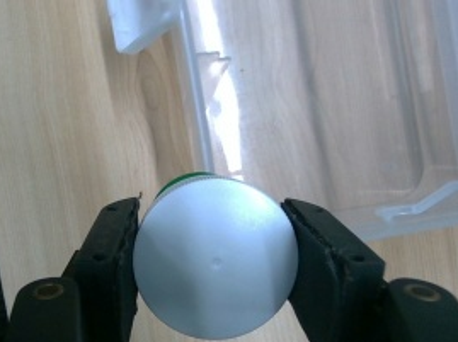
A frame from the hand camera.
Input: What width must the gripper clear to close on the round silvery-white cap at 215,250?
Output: 0.038 m
